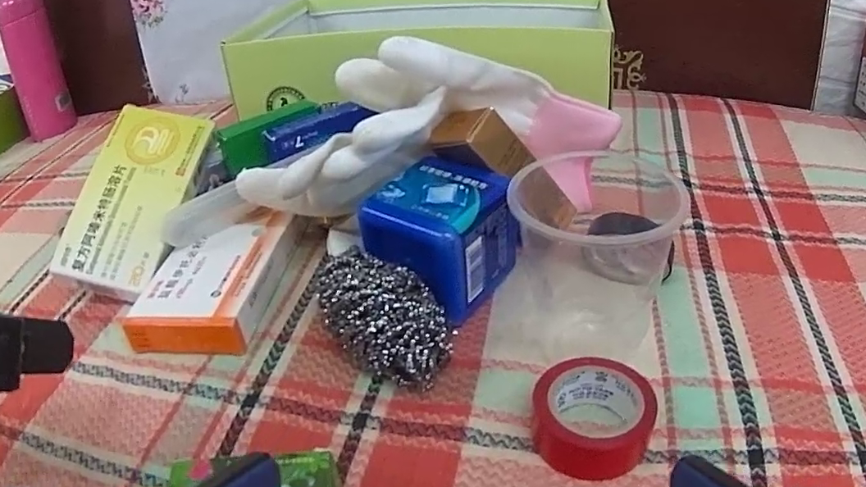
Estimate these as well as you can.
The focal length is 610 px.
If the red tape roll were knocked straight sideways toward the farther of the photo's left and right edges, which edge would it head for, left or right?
left
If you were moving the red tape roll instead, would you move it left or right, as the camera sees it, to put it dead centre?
left
